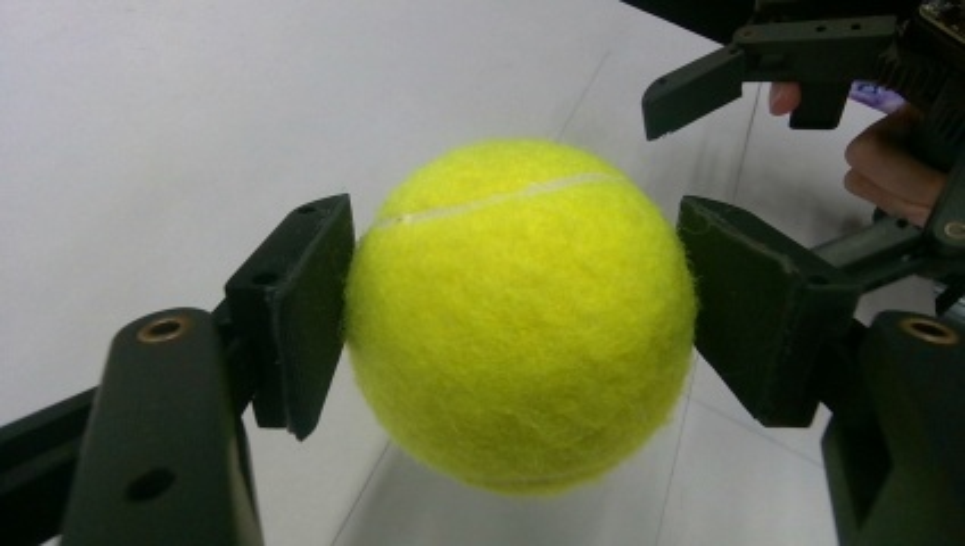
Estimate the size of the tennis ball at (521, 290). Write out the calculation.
Actual size ≈ 6.4 cm
Endpoints: (521, 142), (521, 492)
Apparent size = 492 - 142 = 350 px
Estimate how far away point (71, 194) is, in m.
0.18
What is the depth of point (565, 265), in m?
0.08
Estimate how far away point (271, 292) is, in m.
0.07
